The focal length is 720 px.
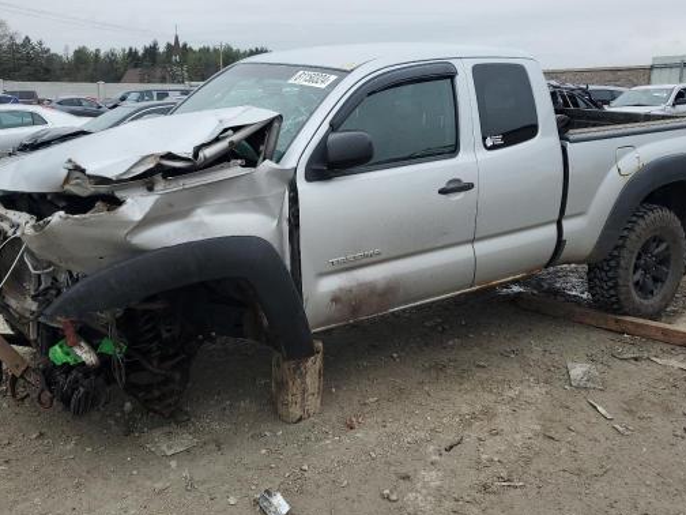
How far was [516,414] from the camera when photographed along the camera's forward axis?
13.3 feet

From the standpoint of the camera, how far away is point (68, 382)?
3.38 m

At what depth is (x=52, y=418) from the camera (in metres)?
3.89

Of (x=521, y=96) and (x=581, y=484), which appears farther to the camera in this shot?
(x=521, y=96)

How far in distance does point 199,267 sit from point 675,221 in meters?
3.81

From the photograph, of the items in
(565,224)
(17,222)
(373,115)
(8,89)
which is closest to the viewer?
(17,222)

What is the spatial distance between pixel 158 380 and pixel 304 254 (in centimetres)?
96

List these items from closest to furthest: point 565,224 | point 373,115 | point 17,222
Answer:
point 17,222, point 373,115, point 565,224

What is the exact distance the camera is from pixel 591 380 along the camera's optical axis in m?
4.44

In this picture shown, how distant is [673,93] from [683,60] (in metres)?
12.4

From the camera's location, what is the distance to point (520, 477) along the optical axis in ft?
11.3

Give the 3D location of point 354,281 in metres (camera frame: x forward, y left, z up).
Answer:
(3.74, -0.06, -0.12)

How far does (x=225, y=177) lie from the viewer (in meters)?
3.16

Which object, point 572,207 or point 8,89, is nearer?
point 572,207

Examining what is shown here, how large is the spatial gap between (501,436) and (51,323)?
2.29 metres

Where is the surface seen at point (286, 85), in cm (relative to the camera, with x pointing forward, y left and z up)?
(402, 32, 97)

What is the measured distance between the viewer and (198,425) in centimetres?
385

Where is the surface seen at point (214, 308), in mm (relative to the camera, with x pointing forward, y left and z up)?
(3528, 630, -249)

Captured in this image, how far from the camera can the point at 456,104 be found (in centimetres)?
414

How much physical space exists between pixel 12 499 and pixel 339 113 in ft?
7.72

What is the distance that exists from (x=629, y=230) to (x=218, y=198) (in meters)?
3.16

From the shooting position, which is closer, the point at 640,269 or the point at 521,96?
the point at 521,96

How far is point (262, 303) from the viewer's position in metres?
3.29
